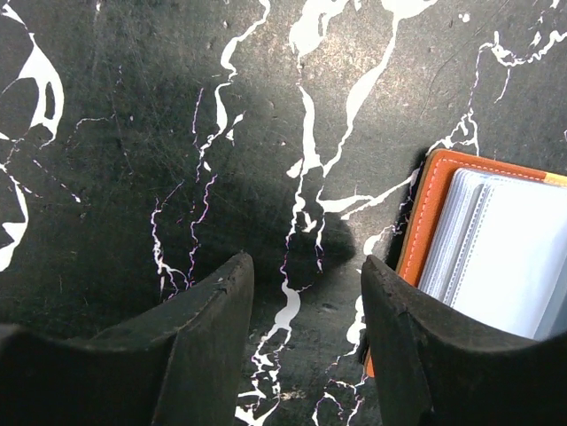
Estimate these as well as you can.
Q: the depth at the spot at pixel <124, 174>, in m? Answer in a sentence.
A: The camera sees the spot at pixel <124, 174> at a depth of 0.137 m.
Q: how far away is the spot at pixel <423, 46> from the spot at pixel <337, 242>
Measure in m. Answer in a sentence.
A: The 3D distance between the spot at pixel <337, 242> and the spot at pixel <423, 46> comes to 0.080 m.
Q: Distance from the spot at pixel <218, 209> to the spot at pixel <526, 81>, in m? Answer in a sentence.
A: The Euclidean distance from the spot at pixel <526, 81> to the spot at pixel <218, 209> measures 0.131 m.
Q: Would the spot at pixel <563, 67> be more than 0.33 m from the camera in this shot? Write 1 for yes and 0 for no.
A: 0
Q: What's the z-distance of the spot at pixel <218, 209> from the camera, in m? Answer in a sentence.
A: From the lens, the spot at pixel <218, 209> is about 0.145 m away.
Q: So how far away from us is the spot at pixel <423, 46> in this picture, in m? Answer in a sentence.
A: The range from the camera to the spot at pixel <423, 46> is 0.136 m.
